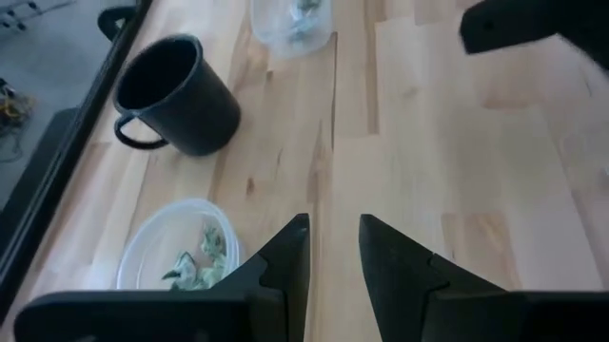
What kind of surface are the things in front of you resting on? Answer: A light wooden tabletop.
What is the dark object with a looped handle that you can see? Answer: It is a dark mug.
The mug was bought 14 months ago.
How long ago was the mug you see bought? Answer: 14 months ago.
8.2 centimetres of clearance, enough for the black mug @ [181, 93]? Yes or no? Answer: no
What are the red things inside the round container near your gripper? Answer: They're pale green, not red.
